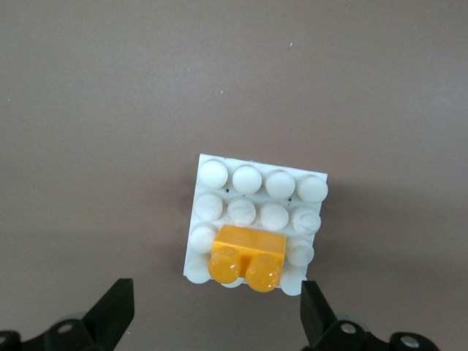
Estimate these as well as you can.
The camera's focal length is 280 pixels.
Grasp planning: width of the yellow block? Answer in cm.
6.2 centimeters.
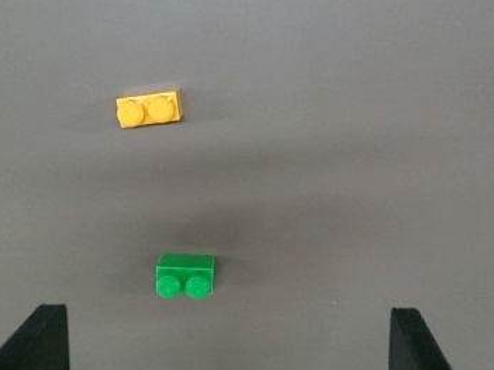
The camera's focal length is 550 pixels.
Grasp planning: width of the green brick? Answer in cm.
4.2 centimeters.
